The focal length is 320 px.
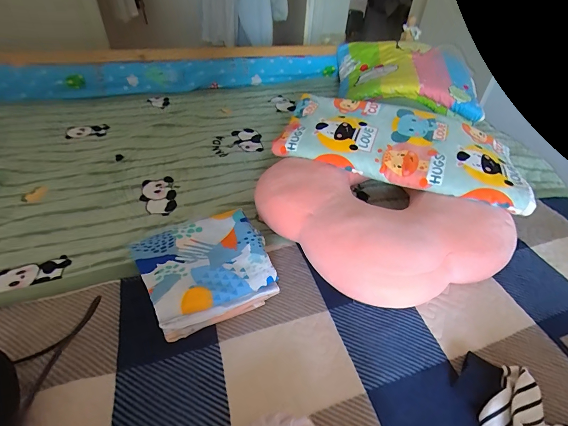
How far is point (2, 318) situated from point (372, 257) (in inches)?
23.38

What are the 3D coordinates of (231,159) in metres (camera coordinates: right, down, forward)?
(-0.145, -0.149, 0.874)

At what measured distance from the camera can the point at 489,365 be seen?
0.48 metres

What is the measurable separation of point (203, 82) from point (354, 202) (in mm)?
815

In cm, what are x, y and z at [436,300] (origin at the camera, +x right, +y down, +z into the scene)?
(26.7, 15.4, 55.5)

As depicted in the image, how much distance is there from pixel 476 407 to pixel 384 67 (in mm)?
965

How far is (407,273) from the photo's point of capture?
503 millimetres

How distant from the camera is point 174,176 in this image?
31.26 inches

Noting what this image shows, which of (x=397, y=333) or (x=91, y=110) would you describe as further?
(x=91, y=110)

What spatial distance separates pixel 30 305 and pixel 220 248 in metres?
0.32

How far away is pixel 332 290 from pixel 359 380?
0.15 meters

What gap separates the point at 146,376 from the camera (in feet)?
1.47

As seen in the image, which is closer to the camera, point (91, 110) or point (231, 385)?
point (231, 385)

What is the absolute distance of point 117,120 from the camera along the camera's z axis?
1.04 metres

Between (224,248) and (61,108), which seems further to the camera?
(61,108)

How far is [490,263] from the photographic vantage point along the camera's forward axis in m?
0.56

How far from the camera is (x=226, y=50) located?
45.00 inches

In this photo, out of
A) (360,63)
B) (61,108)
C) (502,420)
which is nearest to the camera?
(502,420)

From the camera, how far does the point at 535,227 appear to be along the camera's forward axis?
0.71 metres

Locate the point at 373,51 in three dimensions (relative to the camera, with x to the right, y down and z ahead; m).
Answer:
(0.332, -0.598, 1.174)

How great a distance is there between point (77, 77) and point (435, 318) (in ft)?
3.92

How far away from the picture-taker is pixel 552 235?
698 millimetres

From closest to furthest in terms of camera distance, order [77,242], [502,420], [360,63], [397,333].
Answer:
1. [502,420]
2. [397,333]
3. [77,242]
4. [360,63]
